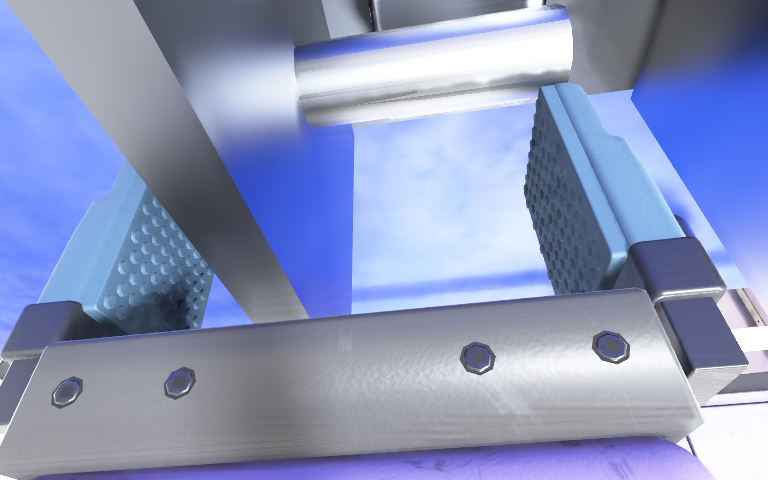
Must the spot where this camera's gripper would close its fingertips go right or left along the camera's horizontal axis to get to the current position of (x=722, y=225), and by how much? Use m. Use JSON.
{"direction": "right", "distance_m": 0.117}

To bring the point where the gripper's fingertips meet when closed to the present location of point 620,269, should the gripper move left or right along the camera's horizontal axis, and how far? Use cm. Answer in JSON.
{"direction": "right", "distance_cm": 4.9}

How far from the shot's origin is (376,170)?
0.28m

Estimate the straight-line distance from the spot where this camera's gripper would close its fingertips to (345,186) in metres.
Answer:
0.04

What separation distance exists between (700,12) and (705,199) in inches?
2.39

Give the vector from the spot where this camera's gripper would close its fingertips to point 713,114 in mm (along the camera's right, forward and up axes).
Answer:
(113, 16, 19)

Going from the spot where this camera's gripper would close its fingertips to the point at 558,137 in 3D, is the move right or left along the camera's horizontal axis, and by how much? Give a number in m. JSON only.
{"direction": "right", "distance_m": 0.045}

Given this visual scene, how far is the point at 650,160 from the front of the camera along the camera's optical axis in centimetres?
28.2

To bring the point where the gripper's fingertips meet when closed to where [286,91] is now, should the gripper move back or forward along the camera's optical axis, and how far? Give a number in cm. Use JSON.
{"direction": "back", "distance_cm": 2.6}

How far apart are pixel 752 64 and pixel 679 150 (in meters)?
0.04

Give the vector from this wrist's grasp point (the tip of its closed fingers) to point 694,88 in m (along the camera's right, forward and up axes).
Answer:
(0.112, 0.025, 0.031)

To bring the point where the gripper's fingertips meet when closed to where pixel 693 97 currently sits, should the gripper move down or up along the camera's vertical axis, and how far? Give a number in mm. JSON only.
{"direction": "up", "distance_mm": 28}

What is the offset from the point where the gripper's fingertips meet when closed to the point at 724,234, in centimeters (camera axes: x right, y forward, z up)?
(11.7, 1.8, -1.9)

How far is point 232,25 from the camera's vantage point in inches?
2.95

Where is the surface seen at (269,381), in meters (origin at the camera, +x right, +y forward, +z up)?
(-0.016, 0.065, -0.020)

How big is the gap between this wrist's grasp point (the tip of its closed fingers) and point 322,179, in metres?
0.01

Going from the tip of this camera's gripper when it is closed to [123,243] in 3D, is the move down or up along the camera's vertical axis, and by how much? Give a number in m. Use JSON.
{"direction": "down", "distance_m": 0.022}

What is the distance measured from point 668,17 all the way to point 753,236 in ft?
0.28

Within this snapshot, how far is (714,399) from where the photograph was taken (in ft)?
1.62

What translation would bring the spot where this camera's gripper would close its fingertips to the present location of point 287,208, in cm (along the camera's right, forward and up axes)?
(-1.3, -3.6, -1.4)
